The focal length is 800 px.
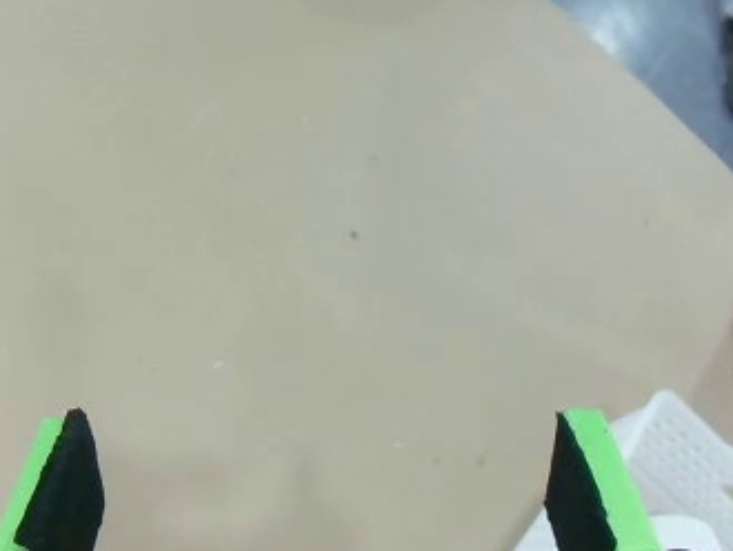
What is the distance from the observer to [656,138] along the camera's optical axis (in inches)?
22.11

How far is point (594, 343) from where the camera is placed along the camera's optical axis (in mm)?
501

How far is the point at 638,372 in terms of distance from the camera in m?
0.504

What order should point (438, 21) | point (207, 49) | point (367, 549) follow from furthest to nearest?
point (438, 21) → point (207, 49) → point (367, 549)

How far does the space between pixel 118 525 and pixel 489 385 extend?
22.6 cm

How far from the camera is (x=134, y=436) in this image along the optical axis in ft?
1.366

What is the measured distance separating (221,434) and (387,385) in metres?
0.098

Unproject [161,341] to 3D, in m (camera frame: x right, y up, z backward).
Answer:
(-0.112, -0.037, -0.434)

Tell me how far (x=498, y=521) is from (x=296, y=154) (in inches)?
9.83

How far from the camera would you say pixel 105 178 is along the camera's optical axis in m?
0.450

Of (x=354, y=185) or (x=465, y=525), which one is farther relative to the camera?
(x=354, y=185)

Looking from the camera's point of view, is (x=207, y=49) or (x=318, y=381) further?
(x=207, y=49)

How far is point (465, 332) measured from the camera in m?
0.481

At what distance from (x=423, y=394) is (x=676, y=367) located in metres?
0.181

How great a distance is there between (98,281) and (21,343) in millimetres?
56

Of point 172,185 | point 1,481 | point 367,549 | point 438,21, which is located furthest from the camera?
point 438,21

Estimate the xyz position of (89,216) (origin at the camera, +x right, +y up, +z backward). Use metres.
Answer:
(-0.158, 0.032, -0.442)

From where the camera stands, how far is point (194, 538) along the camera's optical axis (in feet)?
1.344

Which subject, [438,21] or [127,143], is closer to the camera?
[127,143]

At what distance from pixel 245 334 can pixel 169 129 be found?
0.132 m

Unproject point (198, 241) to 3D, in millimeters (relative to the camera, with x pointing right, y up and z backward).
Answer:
(-96, 19, -455)

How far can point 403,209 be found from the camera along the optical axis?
49.3cm

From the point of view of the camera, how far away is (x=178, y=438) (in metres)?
0.422
